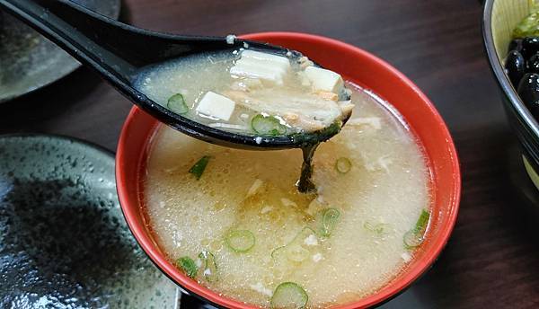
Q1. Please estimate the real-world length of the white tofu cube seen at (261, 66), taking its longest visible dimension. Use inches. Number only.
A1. 0.8

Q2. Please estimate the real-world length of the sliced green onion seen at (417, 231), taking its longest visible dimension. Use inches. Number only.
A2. 0.5

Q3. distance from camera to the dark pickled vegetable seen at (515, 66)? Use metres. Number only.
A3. 0.282

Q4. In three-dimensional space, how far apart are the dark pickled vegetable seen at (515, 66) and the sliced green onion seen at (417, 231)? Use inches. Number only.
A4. 2.8

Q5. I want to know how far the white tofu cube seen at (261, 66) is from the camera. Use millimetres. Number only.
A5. 276

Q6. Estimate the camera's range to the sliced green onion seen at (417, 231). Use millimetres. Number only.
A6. 263

